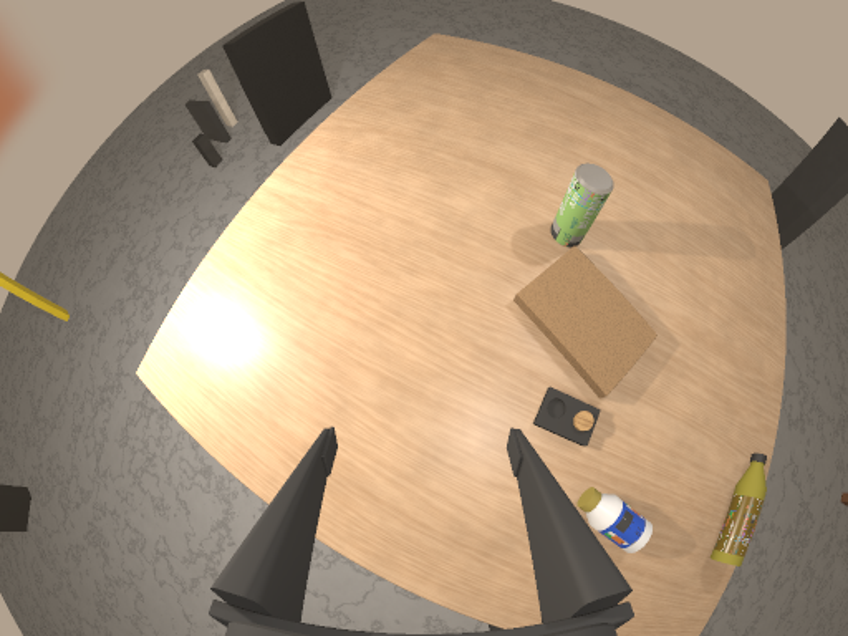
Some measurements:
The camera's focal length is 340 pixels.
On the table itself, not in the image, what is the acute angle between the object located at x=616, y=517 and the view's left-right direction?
About 42 degrees.
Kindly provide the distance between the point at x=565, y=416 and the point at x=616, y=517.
About 14.4 centimetres.
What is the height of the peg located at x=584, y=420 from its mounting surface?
About 0.7 centimetres.
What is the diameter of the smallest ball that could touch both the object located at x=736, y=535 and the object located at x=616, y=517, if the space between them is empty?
About 16.1 centimetres.
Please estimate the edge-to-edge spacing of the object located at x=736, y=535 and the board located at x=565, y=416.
About 28.9 centimetres.
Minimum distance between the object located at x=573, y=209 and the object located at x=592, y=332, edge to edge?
About 0.8 centimetres.
